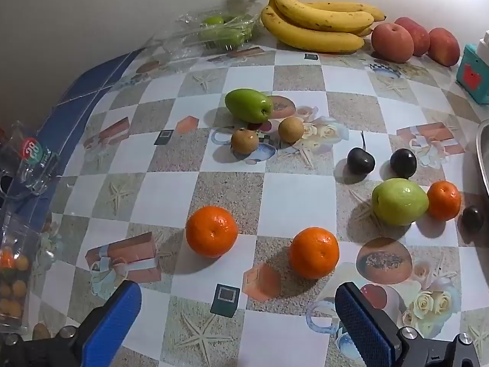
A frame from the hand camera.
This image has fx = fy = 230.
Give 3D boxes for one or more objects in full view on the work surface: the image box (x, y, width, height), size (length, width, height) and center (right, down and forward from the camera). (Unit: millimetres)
green pear: [372, 178, 57, 48], [52, 33, 33], [127, 15, 162] mm
dark cherry: [347, 131, 28, 44], [33, 26, 17], [104, -24, 199] mm

